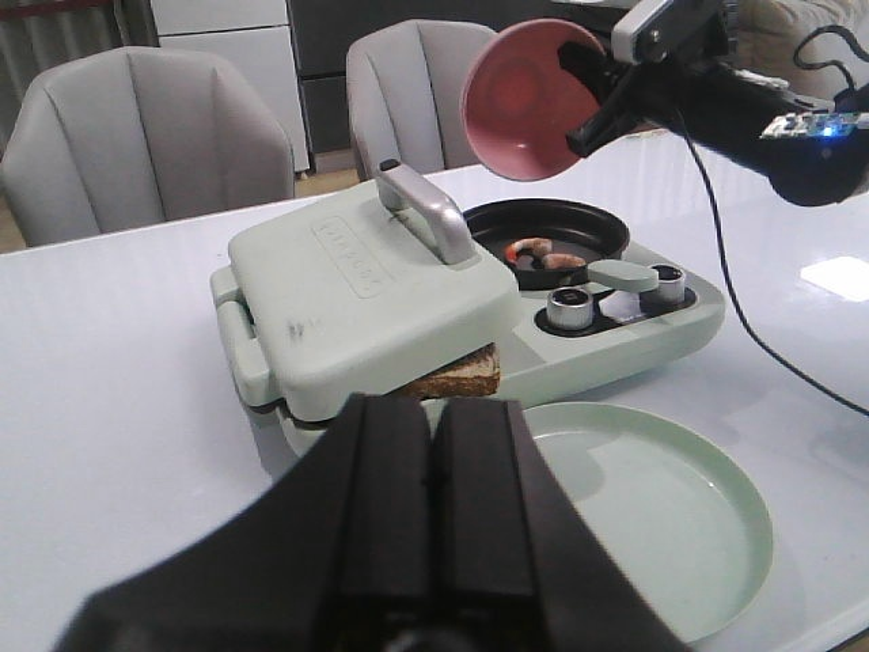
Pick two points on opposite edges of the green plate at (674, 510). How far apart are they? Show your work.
Real size ~ 15.6 cm
Edges: (594, 403), (746, 605)
Size in pixels = sqrt((746 - 594)**2 + (605 - 403)**2) = 253 px
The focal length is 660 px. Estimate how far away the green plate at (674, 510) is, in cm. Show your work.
Distance = focal length * real size / size in pixels = 660 * 15.6 / 253 = 40.7 cm
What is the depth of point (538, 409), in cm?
46.1
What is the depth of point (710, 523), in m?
0.391
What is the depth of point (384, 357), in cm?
39.8
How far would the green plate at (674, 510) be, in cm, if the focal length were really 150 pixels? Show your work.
Distance = focal length * real size / size in pixels = 150 * 15.6 / 253 = 9.2 cm
